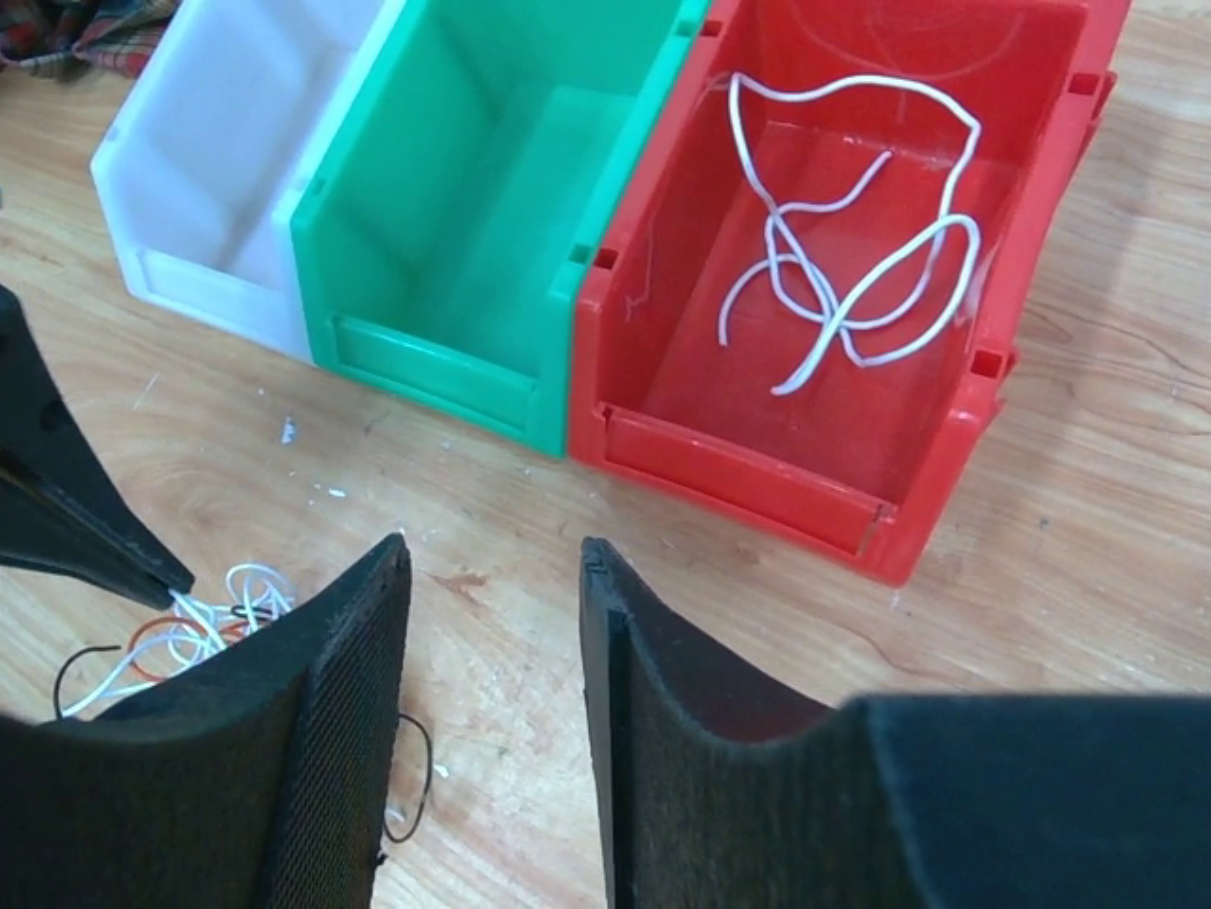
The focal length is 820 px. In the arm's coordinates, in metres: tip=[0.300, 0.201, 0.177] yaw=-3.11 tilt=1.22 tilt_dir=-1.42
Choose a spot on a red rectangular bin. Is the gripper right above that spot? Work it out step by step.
Red rectangular bin: at (685, 402)
Spot straight below the gripper: (653, 645)
Error right in the image ≈ 0.018 m
Error up in the image ≈ 0.090 m
Image right, in the arm's axes = (cos(yaw), sin(yaw)) = (cos(-3.11), sin(-3.11)) = (-1.000, -0.032)
Image up, in the arm's axes = (-sin(yaw), cos(yaw)) = (0.032, -1.000)
Move = error right × image right + error up × image up = 0.018 × (-1.000, -0.032) + 0.090 × (0.032, -1.000) = (-0.015, -0.091) m
New position = tip + move = (0.300, 0.201) + (-0.015, -0.091) = (0.285, 0.110) m
Distance to move = √((-0.015)² + (-0.091)²) = 0.092 m
Lined up (within 0.02 m)? 0.092 ≥ 0.02, so no
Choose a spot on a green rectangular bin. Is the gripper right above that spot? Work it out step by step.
Green rectangular bin: at (473, 175)
Spot straight below the gripper: (653, 645)
Error right in the image ≈ -0.073 m
Error up in the image ≈ 0.215 m
Image right, in the arm's axes = (cos(yaw), sin(yaw)) = (cos(-3.11), sin(-3.11)) = (-1.000, -0.032)
Image up, in the arm's axes = (-sin(yaw), cos(yaw)) = (0.032, -1.000)
Move = error right × image right + error up × image up = -0.073 × (-1.000, -0.032) + 0.215 × (0.032, -1.000) = (0.080, -0.213) m
New position = tip + move = (0.300, 0.201) + (0.080, -0.213) = (0.380, -0.012) m
Distance to move = √(0.080² + (-0.213)²) = 0.228 m
Lined up (within 0.02 m)? 0.228 ≥ 0.02, so no
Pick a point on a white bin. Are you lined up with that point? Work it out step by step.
White bin: at (239, 103)
Spot straight below the gripper: (653, 645)
Error right in the image ≈ -0.184 m
Error up in the image ≈ 0.260 m
Image right, in the arm's axes = (cos(yaw), sin(yaw)) = (cos(-3.11), sin(-3.11)) = (-1.000, -0.032)
Image up, in the arm's axes = (-sin(yaw), cos(yaw)) = (0.032, -1.000)
Move = error right × image right + error up × image up = -0.184 × (-1.000, -0.032) + 0.260 × (0.032, -1.000) = (0.192, -0.254) m
New position = tip + move = (0.300, 0.201) + (0.192, -0.254) = (0.492, -0.053) m
Distance to move = √(0.192² + (-0.254)²) = 0.318 m
Lined up (within 0.02 m)? 0.318 ≥ 0.02, so no
